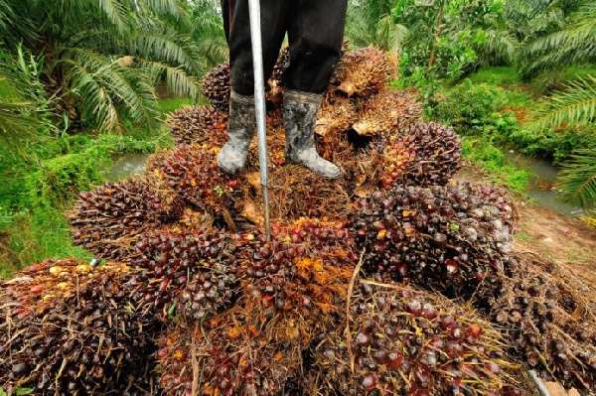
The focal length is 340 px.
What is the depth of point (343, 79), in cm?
141.2
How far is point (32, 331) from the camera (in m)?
0.805
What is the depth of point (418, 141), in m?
1.185
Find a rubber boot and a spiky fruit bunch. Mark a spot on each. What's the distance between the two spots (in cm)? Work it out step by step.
Rubber boot: pixel (304, 133), depth ≈ 116.1 cm
Spiky fruit bunch: pixel (434, 235), depth ≈ 85.5 cm
Offset in the image plane ≈ 44.9 cm
Depth offset = 116.1 - 85.5 = 30.6 cm
Total distance = √(offset in the image plane² + depth offset²) = √(44.9² + 30.6²) = 54.3 cm
